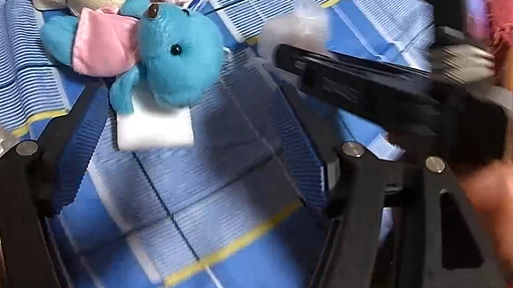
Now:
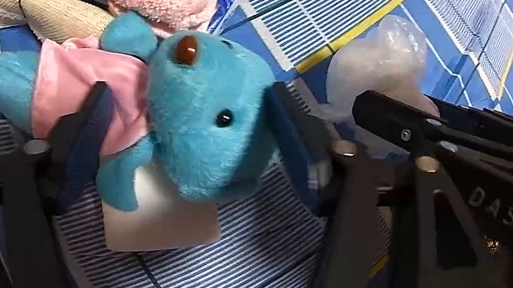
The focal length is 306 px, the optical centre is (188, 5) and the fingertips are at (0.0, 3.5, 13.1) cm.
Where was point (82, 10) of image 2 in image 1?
out of view
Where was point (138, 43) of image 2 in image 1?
[140, 10]
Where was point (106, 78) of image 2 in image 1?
[117, 28]
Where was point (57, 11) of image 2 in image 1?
out of view
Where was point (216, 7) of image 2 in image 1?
out of view
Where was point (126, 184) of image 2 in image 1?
[126, 95]
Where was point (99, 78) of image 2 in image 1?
[113, 30]
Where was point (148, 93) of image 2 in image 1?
[138, 38]
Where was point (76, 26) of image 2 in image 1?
[107, 3]
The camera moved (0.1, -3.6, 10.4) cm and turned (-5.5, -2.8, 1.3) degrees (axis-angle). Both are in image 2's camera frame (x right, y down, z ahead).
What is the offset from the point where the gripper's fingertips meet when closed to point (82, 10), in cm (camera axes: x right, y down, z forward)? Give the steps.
Same point in image 1: out of view, so can't triangulate
Depth ≈ 15.8 cm
Right of the camera ≈ -5.7 cm
Down from the camera ≈ 0.2 cm
From the fingertips = (right, down, depth) − fingertips = (-5.7, 0.2, 15.8) − (0.0, 3.5, 13.1) = (-5.7, -3.3, 2.7) cm
Would closing now pinch that exact spot? no
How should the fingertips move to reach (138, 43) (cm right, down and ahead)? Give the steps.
Same point in image 1: (140, 10)
Lens distortion: small
Without the rotation = (140, 10) rotated by (5.5, 2.8, -1.3) degrees = (155, -18)
Shift in y = -18 − 43 = -61 px
Pixels from centre = -18 − 5 = -23 px
Depth = (focal length × move down − pixels from centre × move ahead) / shift = (306 × (-3.6) − (-23) × 10.4) / (-61) = (-1101.6 − (-239.2)) / (-61) = -862.4 / (-61) = 14.1 cm
Right of the camera = (x − centre x) × depth / focal length = (138 − 188) × 14.1 / 306 = -2.3 cm
Down from the camera = (y − centre y) × depth / focal length = (43 − 5) × 14.1 / 306 = 1.8 cm
From the fingertips = (right, down, depth) − fingertips = (-2.3, 1.8, 14.1) − (0.0, 3.5, 13.1) = (-2.3, -1.7, 1.0) cm
Would closing now pinch that exact spot? maybe
